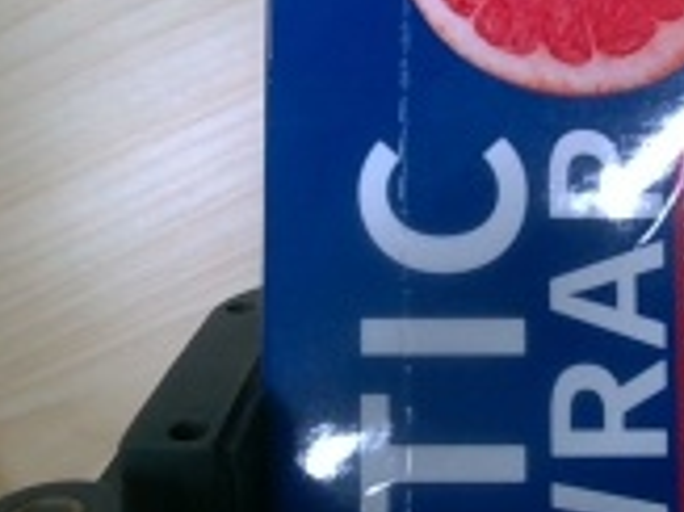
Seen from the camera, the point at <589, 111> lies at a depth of 0.082 metres.
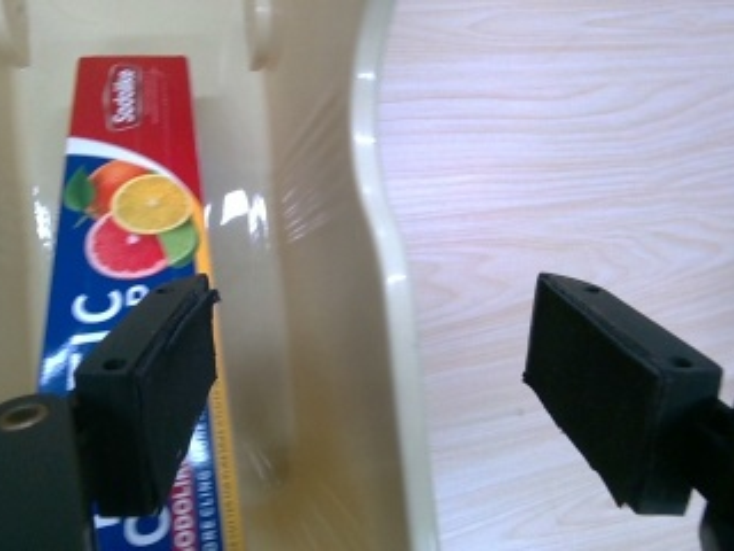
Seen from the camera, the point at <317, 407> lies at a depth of 0.242 metres.
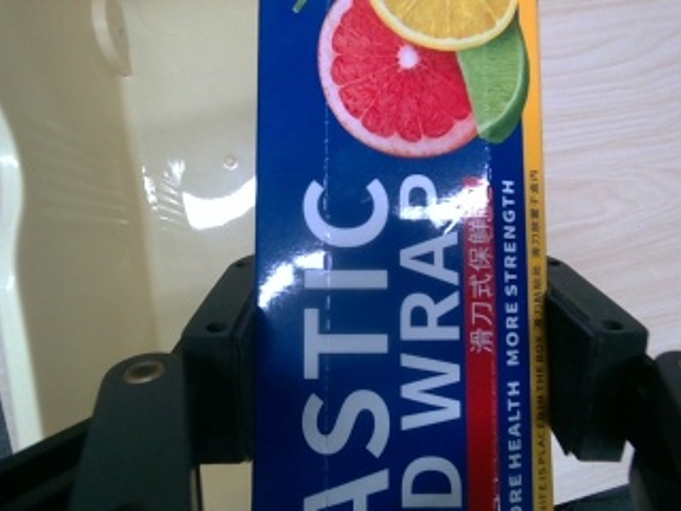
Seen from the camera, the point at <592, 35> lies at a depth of 0.377 metres.
